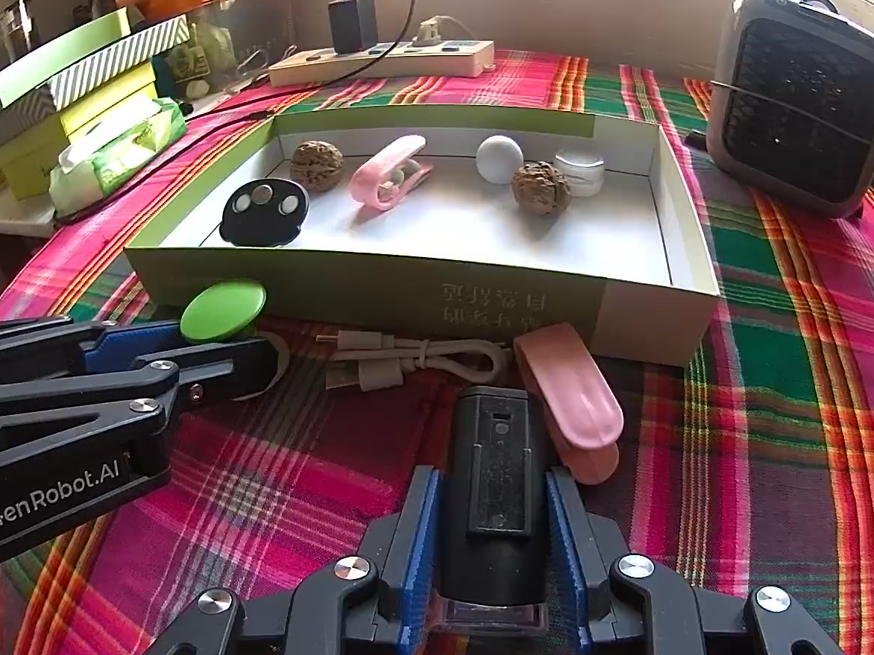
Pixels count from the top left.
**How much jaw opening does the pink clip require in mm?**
20 mm

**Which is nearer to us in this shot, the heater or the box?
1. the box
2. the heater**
1

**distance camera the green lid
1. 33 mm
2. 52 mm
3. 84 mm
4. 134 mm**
4

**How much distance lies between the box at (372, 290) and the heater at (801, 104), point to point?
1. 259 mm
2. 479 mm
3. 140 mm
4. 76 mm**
1

